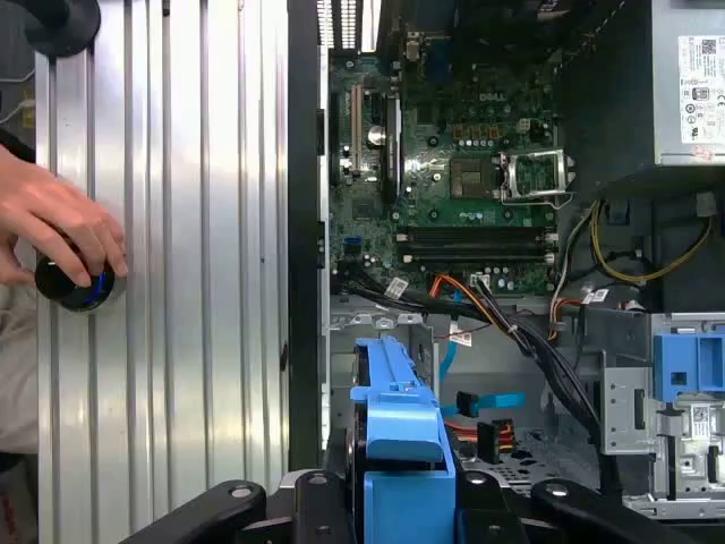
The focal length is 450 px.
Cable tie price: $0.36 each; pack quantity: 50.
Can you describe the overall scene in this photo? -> An open desktop computer case is seen from above, with a green motherboard, bundled cables and a metal power supply inside. A gripper at the bottom of the view is holding a bright blue plastic part over the case. To the left, a person's hand holds a dark round object on a ridged silver metal surface.
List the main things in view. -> Motherboard, cables, power supply, computer case, blue plastic part, gripper, ridged metal surface, hand, dark round object
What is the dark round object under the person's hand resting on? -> It is resting on the ridged silver metal surface.
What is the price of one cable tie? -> Each cable tie costs $0.36.
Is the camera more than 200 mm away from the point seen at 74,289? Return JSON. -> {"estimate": true}
